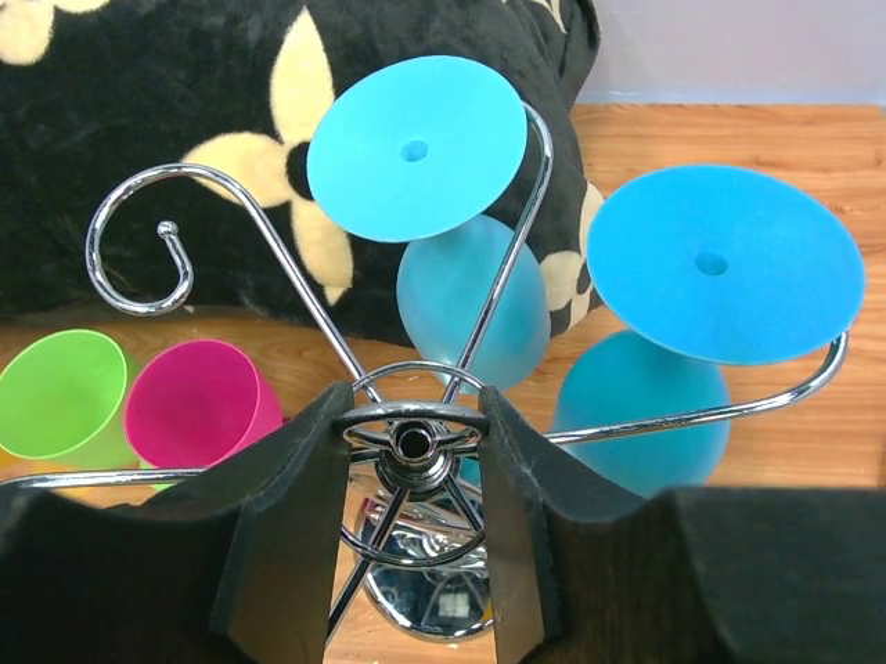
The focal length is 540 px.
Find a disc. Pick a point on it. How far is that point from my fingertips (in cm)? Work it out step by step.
Where the fingertips would meet: at (415, 399), depth ≈ 14.9 cm
Disc: at (420, 145), depth ≈ 17.8 cm
Forward = object depth - fingertip depth = 17.8 - 14.9 = 2.9 cm
Right of the fingertips ≈ 0.0 cm
Down from the fingertips ≈ -8.0 cm
Distance = √(forward² + right² + down²) = √(2.9² + 0.0² + (-8.0)²) = 8.5 cm
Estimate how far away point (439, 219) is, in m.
0.167
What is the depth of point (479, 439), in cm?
12.7
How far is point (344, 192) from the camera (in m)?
0.174
